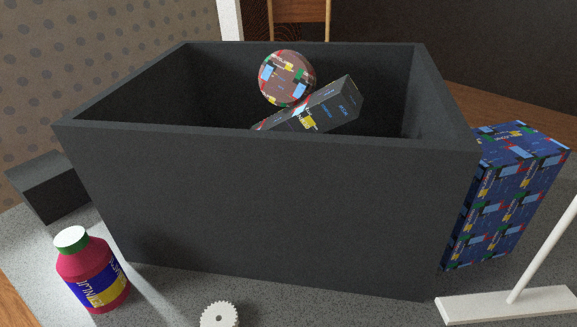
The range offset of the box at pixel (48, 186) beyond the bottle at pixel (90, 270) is 14 cm.
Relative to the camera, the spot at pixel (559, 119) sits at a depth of 225 cm.
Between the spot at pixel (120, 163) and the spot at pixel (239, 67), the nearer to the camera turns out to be the spot at pixel (120, 163).
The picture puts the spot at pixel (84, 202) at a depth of 54 cm.
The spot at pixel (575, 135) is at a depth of 207 cm.
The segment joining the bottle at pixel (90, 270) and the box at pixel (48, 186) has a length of 23 cm.
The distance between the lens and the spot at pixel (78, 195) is 53 cm.
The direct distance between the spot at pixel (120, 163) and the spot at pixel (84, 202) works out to 28 cm.
